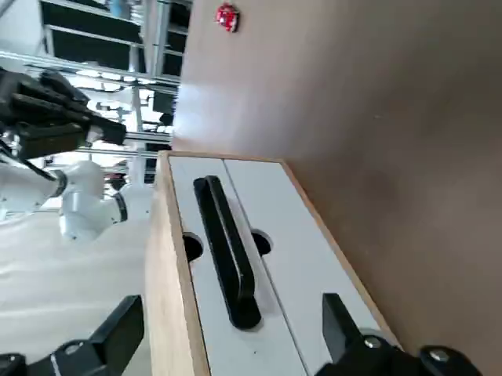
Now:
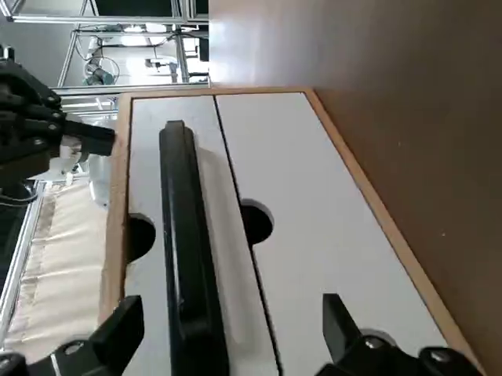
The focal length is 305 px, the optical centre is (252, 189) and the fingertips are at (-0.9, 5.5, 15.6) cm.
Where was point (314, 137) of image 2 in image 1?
[289, 193]
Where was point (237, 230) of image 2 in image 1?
[252, 245]
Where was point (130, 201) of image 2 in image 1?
[183, 224]
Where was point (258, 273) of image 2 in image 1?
[267, 270]
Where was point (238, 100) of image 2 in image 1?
[239, 164]
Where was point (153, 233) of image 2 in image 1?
[199, 245]
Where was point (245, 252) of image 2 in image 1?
[258, 258]
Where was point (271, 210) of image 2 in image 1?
[270, 236]
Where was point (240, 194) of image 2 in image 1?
[250, 225]
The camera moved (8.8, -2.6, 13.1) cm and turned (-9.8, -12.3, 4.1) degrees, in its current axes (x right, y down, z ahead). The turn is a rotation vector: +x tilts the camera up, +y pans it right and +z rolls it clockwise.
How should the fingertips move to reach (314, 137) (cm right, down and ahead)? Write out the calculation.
Same point in image 1: (289, 193)
Lens distortion: small
Without the rotation = (289, 193) rotated by (9.8, 12.3, -4.1) degrees = (358, 134)
Shift in x = 358 - 314 = 44 px
Pixels from centre = 358 - 252 = 106 px
Depth = (focal length * move right - pixels from centre * move ahead) / shift = (305 * 8.8 - 106 * 13.1) / 44 = (2684 - 1388.6) / 44 = 1295.4 / 44 = 29.4 cm
Right of the camera = (x - centre x) * depth / focal length = (314 - 252) * 29.4 / 305 = 6.0 cm
Down from the camera = (y - centre y) * depth / focal length = (137 - 189) * 29.4 / 305 = -5.0 cm
From the fingertips = (right, down, depth) - fingertips = (6.0, -5.0, 29.4) - (-0.9, 5.5, 15.6) = (6.9, -10.5, 13.8) cm
If I closed now, would that point be between the fingertips? no
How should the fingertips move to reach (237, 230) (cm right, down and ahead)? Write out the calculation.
Same point in image 1: (252, 245)
Lens distortion: small
Without the rotation = (252, 245) rotated by (9.8, 12.3, -4.1) degrees = (320, 190)
Shift in x = 320 - 237 = 83 px
Pixels from centre = 320 - 252 = 68 px
Depth = (focal length * move right - pixels from centre * move ahead) / shift = (305 * 8.8 - 68 * 13.1) / 83 = (2684 - 890.8) / 83 = 1793.2 / 83 = 21.6 cm
Right of the camera = (x - centre x) * depth / focal length = (237 - 252) * 21.6 / 305 = -1.1 cm
Down from the camera = (y - centre y) * depth / focal length = (230 - 189) * 21.6 / 305 = 2.9 cm
From the fingertips = (right, down, depth) - fingertips = (-1.1, 2.9, 21.6) - (-0.9, 5.5, 15.6) = (-0.2, -2.6, 6.0) cm
If I closed now, would that point be between the fingertips? no
